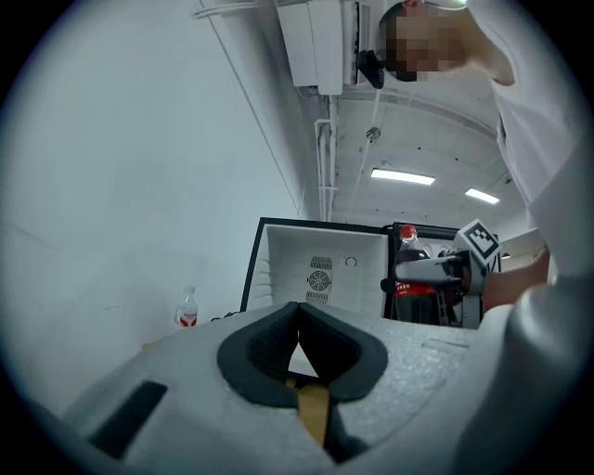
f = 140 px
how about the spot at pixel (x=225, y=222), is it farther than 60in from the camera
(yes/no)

No.

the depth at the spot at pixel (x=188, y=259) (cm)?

56.8cm.

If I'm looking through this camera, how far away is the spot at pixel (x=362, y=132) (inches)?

86.4in.

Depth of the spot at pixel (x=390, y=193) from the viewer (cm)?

371.7cm.

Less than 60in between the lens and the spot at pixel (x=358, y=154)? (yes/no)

No.

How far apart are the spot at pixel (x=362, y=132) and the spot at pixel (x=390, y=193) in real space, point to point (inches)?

90.7in.

